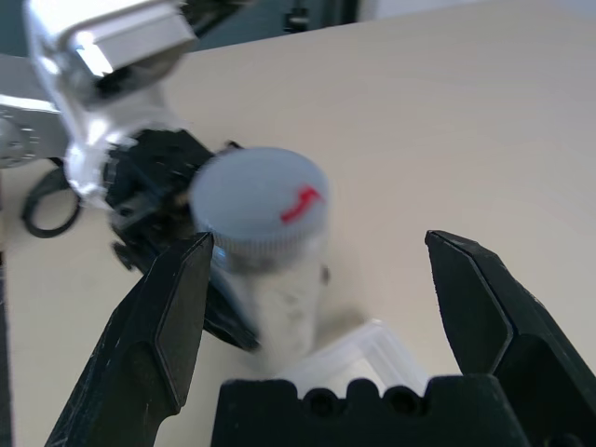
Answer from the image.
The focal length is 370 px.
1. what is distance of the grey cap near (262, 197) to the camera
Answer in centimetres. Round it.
13 centimetres
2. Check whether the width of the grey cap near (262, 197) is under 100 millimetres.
yes
